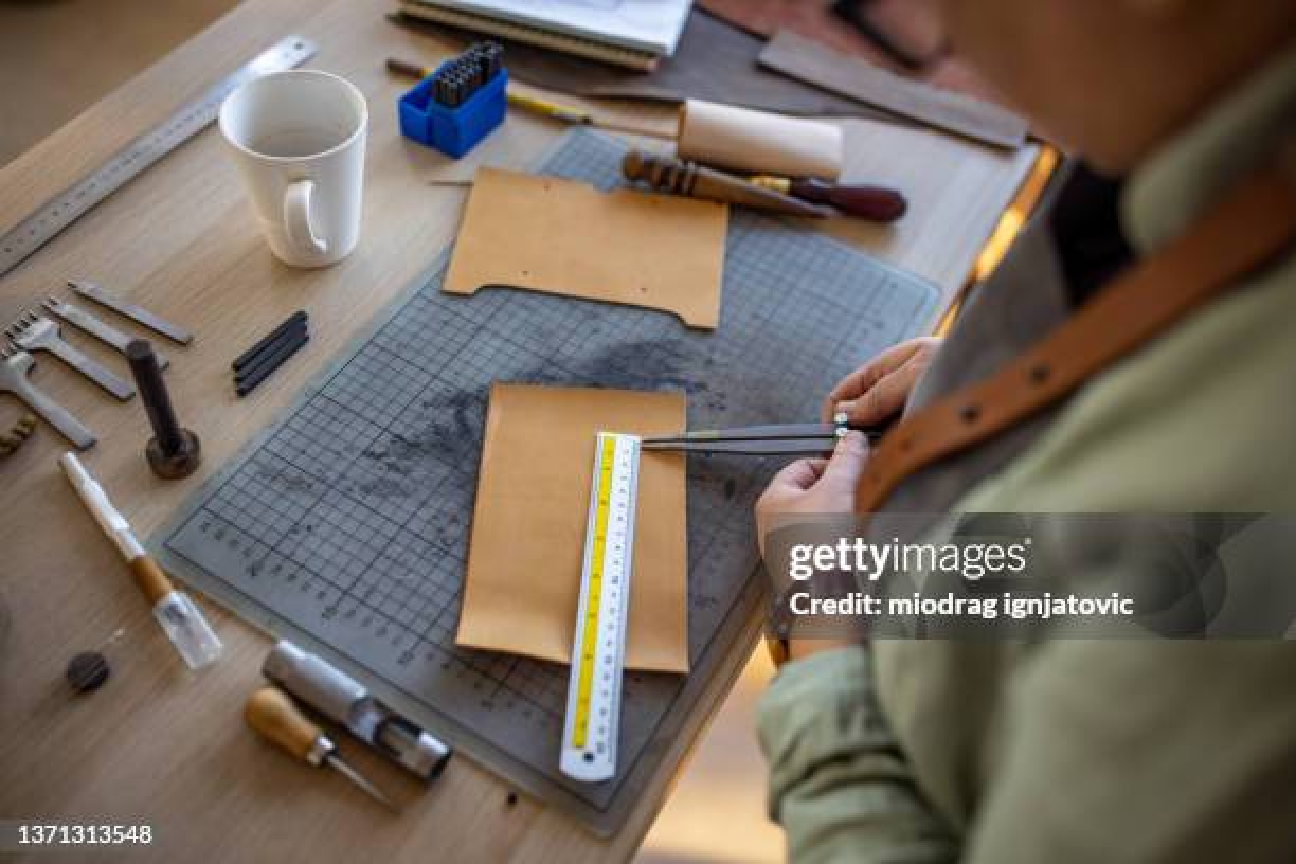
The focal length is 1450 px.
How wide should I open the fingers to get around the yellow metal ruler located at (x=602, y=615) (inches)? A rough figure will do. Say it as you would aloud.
one inch
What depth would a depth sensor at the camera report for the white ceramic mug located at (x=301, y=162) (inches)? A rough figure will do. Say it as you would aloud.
thirty-three inches
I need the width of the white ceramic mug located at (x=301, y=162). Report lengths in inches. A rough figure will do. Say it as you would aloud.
three inches
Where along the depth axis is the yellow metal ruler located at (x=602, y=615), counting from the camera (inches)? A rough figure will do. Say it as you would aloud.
thirty inches
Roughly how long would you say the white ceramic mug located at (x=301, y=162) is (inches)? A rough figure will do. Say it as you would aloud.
five inches
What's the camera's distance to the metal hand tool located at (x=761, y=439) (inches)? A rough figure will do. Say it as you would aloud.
thirty-three inches
